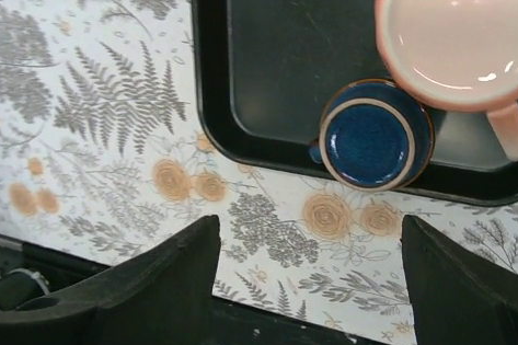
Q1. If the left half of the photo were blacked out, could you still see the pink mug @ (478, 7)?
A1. yes

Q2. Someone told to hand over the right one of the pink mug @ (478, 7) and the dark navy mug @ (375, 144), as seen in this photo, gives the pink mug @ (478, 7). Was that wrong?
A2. no

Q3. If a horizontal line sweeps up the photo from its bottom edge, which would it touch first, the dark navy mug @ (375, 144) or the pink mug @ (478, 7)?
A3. the dark navy mug

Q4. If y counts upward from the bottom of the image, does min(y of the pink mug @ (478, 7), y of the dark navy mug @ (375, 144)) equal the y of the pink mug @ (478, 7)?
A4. no

